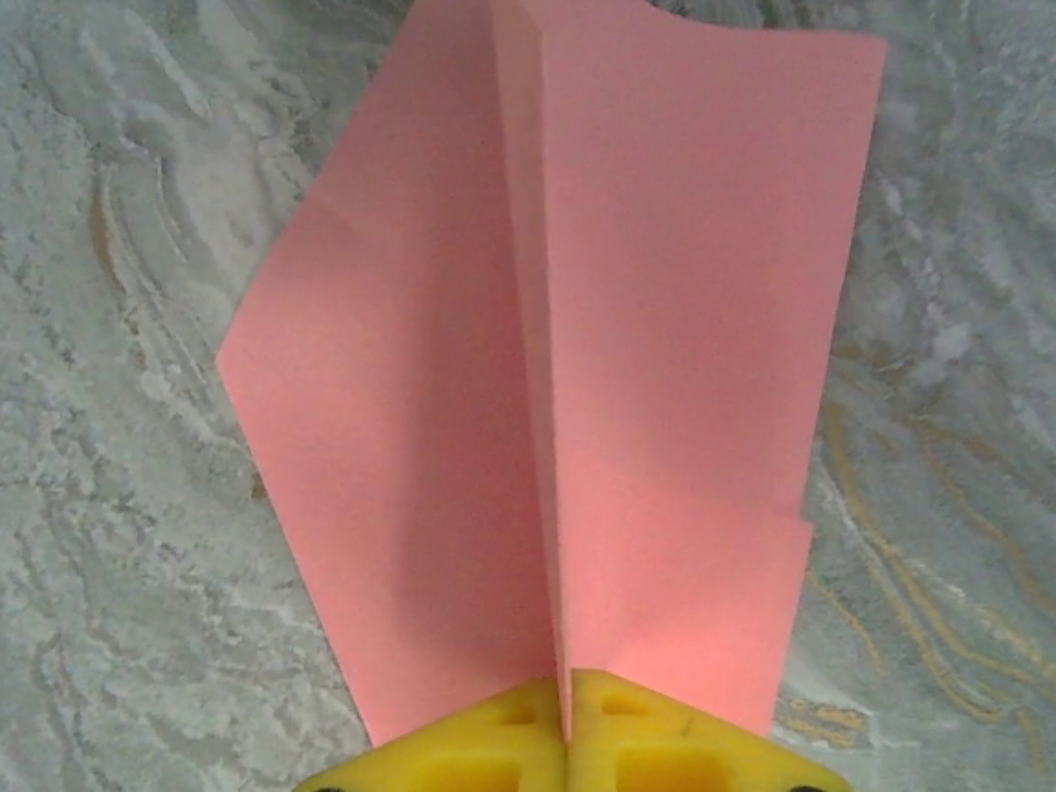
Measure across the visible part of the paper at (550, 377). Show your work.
True size ~ 9.9 cm
Endpoints: (232, 328), (815, 418)
Apparent size = sqrt((815 - 232)**2 + (418 - 328)**2) = 590 px
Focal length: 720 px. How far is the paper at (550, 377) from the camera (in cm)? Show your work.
Distance = focal length * true size / apparent size = 720 * 9.9 / 590 = 12.1 cm
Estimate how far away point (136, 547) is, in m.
0.105
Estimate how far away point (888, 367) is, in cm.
12.4
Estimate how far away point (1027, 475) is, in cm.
11.9
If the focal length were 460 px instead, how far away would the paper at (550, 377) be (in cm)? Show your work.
Distance = focal length * true size / apparent size = 460 * 9.9 / 590 = 7.7 cm
